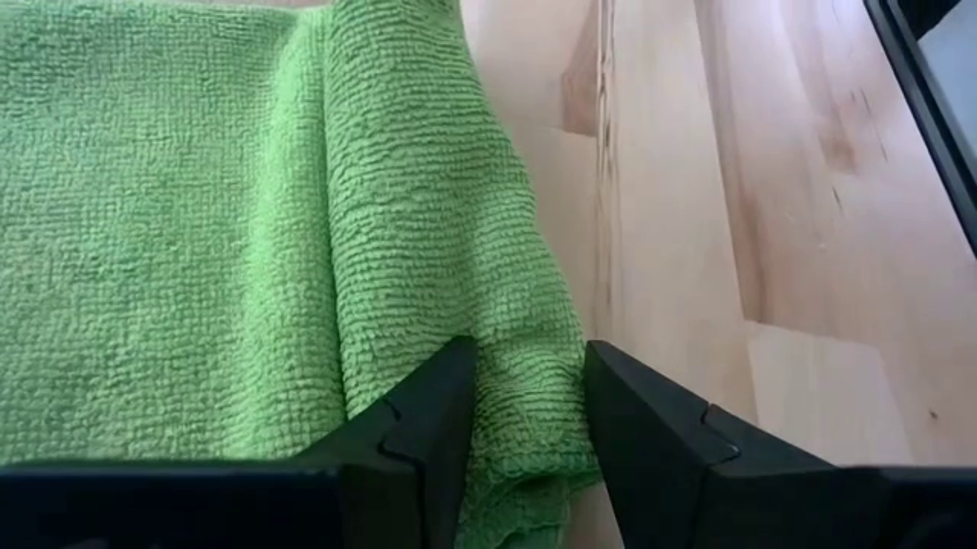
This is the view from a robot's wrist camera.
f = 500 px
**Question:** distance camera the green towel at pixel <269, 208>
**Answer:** 11.8 centimetres or so.

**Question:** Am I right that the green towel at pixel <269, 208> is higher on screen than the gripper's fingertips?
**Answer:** Yes.

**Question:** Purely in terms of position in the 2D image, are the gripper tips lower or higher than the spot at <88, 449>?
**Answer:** In the 2D image, the gripper tips appear higher than the spot at <88, 449>.

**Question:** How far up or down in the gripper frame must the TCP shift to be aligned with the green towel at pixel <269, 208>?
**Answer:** About 3.1 centimetres up.

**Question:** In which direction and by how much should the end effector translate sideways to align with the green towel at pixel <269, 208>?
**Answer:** About 6.4 centimetres left, I think.

